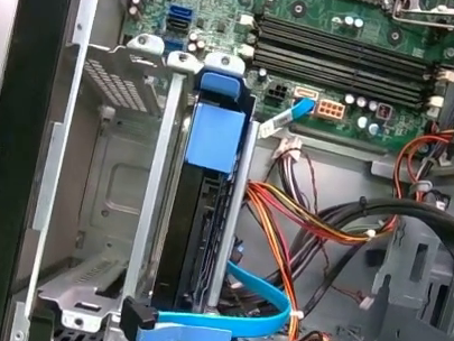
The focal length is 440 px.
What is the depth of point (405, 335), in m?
0.319
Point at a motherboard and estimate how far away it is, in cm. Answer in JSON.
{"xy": [314, 30], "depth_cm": 32.6}
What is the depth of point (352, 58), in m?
0.328
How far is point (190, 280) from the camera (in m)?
0.206
